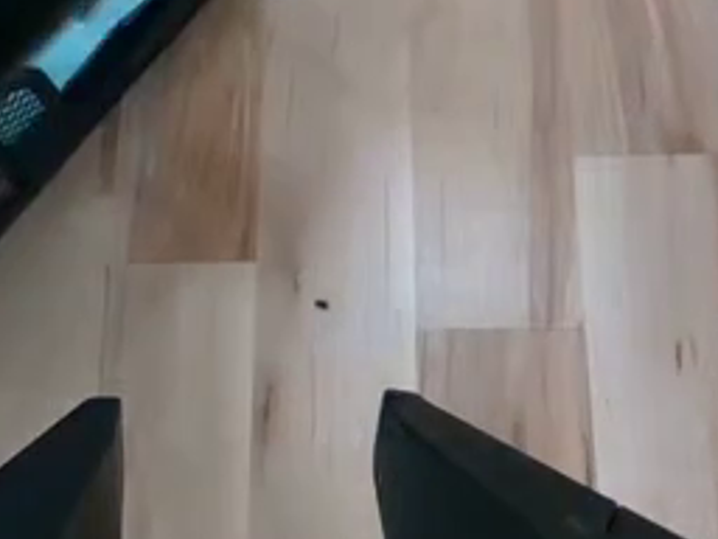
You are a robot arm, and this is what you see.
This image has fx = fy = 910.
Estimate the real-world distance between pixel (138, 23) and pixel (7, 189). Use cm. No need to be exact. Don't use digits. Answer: Six centimetres.
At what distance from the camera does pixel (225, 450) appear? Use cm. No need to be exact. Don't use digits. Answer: Twenty-four centimetres.
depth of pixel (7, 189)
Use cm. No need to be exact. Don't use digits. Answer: Twenty-five centimetres.
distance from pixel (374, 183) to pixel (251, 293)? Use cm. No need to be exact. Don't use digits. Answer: Five centimetres.
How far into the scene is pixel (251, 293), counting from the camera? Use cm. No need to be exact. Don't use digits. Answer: Twenty-six centimetres.
